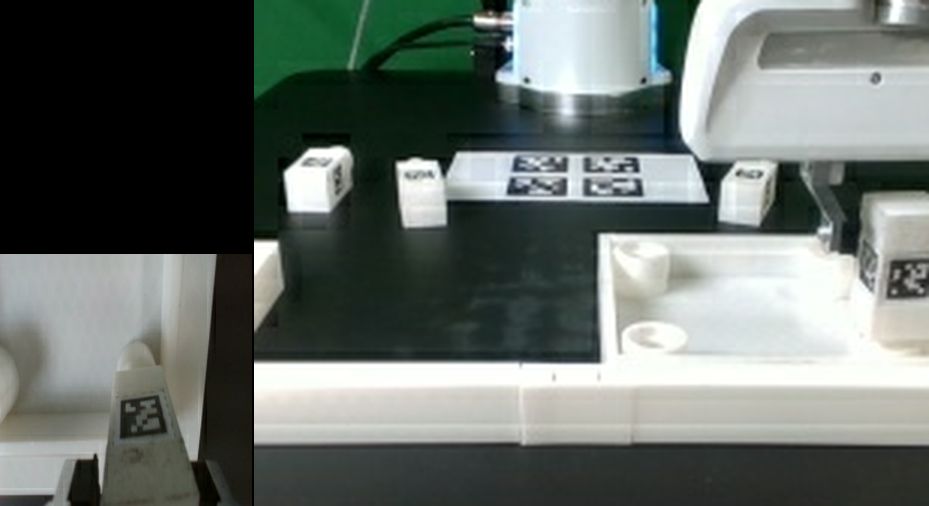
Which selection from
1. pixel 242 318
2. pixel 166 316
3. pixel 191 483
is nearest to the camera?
pixel 191 483

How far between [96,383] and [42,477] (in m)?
0.057

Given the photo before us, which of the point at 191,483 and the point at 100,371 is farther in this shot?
the point at 100,371

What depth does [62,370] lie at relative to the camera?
0.144 m

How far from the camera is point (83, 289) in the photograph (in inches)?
5.20

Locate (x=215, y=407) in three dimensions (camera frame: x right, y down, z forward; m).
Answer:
(0.077, 0.015, 0.158)

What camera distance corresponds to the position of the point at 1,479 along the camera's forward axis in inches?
5.38

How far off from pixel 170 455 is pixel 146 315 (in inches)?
3.26

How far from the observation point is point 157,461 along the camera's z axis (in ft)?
0.213

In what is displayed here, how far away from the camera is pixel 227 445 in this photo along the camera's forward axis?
16.7 centimetres

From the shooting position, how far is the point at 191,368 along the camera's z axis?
0.119m

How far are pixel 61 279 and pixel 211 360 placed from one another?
0.408 feet

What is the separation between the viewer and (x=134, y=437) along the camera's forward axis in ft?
0.243

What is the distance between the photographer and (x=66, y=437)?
132mm

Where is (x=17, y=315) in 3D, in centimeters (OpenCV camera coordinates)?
(-8.4, -2.7, 13.5)

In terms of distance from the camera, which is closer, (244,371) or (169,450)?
(169,450)

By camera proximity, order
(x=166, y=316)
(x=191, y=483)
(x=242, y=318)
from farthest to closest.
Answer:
1. (x=242, y=318)
2. (x=166, y=316)
3. (x=191, y=483)

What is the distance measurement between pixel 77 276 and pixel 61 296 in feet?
0.049

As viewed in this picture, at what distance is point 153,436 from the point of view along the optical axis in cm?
7.3

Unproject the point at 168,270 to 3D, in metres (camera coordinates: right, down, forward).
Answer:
(0.026, -0.039, 0.116)

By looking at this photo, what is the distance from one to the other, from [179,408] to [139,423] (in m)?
0.055

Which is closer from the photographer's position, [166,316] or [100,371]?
[166,316]

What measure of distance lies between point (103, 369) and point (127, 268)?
0.048 meters
